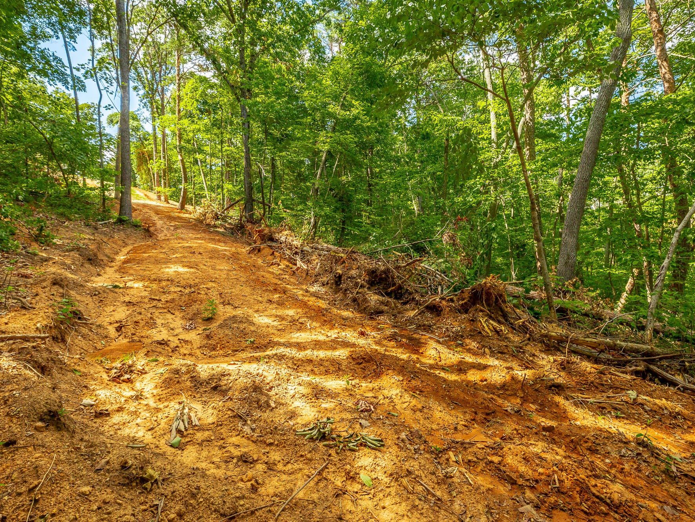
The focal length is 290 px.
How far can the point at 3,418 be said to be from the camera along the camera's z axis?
5.63 ft

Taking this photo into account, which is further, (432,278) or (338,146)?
(338,146)

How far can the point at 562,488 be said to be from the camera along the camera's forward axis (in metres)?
1.99

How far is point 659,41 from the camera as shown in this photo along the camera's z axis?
25.1ft

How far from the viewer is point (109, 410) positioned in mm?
2224

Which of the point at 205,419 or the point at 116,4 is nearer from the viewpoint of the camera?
the point at 205,419

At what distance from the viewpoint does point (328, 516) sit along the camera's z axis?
64.8 inches

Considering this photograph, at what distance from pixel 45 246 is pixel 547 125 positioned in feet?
46.0

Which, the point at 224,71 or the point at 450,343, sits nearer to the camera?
the point at 450,343

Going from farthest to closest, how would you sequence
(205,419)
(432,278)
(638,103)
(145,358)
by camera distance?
(638,103) > (432,278) > (145,358) > (205,419)

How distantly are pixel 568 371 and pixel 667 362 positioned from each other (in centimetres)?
135

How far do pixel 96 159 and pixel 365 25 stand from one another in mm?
10488

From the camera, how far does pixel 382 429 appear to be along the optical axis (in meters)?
2.34

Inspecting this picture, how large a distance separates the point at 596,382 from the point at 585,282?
28.0ft

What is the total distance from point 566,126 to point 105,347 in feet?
39.6

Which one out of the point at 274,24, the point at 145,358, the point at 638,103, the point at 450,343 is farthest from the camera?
the point at 274,24

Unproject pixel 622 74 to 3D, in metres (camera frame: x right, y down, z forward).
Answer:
(3.83, -2.60, 4.25)

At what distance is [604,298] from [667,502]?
6.70 m

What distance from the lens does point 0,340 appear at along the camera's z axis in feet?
7.89

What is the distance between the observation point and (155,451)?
1890mm

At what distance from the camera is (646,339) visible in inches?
163

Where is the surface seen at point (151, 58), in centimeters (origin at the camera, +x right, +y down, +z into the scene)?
(-1359, -1396, 1951)

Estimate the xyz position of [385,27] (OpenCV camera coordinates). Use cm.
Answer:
(51, -324, 407)
